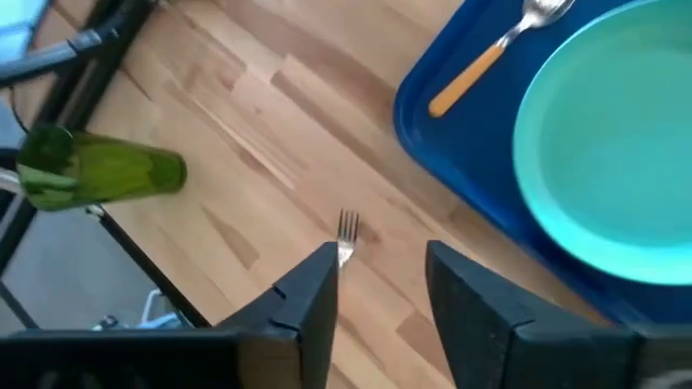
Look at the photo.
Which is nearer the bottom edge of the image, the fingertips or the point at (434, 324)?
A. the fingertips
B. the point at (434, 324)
B. the point at (434, 324)
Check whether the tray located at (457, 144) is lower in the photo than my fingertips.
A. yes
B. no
B. no
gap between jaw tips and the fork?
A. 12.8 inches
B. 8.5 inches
A. 12.8 inches
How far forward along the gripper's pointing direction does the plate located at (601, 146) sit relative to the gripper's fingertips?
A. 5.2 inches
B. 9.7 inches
B. 9.7 inches
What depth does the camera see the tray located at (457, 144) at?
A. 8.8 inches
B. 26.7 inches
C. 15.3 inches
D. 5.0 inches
C. 15.3 inches
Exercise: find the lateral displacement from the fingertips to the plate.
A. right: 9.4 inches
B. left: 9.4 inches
A. right: 9.4 inches
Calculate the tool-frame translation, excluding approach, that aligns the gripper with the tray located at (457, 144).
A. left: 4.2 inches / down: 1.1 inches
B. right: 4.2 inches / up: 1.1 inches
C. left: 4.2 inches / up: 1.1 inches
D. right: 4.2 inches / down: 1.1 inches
D. right: 4.2 inches / down: 1.1 inches
